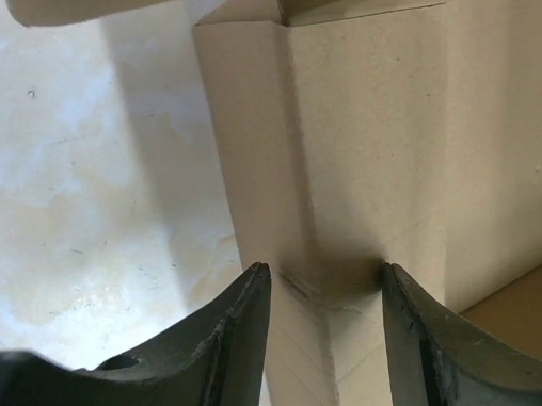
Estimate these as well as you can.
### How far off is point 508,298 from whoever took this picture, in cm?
27.0 cm

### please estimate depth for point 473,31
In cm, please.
21.0 cm

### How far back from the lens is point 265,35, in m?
0.117 m

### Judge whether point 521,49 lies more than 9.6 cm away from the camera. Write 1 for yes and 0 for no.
1

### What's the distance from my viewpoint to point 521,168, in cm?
25.5 cm

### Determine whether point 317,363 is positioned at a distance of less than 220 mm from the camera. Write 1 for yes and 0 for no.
1

